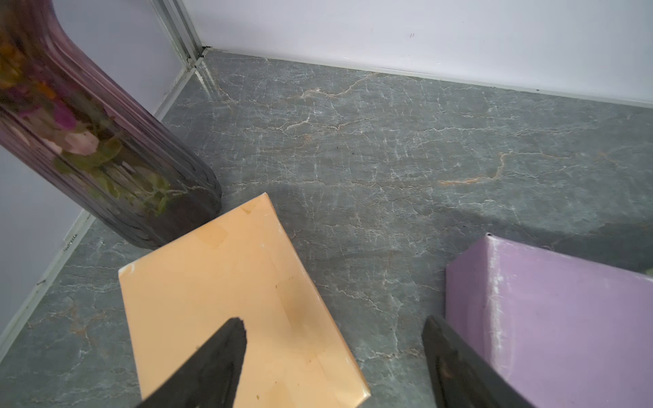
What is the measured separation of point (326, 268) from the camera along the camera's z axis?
0.806ft

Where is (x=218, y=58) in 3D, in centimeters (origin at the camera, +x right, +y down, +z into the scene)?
(-19.6, -23.6, 40.5)

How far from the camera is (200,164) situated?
24.1 cm

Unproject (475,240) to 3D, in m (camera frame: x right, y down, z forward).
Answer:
(0.167, 0.042, 0.261)

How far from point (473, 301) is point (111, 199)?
0.294 metres

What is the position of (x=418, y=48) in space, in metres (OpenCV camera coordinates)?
(0.147, -0.235, 0.378)

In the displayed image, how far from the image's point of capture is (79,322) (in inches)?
8.78

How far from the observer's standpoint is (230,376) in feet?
0.273

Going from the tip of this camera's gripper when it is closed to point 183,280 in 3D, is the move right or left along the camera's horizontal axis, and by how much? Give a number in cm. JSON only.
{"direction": "left", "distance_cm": 11.5}

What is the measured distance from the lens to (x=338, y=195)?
0.285 metres

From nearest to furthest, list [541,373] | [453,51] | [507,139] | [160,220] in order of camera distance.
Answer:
[541,373], [160,220], [507,139], [453,51]

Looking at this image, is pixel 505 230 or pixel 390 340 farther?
pixel 505 230

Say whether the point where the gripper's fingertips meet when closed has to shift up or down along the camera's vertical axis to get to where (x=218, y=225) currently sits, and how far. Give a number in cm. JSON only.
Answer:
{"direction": "up", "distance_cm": 3.0}

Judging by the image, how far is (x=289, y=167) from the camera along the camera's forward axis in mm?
303

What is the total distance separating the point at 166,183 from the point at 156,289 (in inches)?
3.27

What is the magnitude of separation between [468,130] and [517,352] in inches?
10.93

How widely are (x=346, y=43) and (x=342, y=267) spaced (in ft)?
1.151

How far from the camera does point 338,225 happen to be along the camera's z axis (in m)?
0.267

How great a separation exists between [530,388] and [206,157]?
372mm

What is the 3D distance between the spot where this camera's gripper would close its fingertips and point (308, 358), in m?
0.082

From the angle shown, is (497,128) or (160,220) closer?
(160,220)

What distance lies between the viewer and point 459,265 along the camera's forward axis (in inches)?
8.46

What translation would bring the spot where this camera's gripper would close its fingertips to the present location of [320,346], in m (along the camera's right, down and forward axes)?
(-0.007, 0.045, 0.065)

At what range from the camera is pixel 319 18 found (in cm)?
37.0

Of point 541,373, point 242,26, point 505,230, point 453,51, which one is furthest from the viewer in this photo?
point 242,26

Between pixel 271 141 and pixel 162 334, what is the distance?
9.20 inches
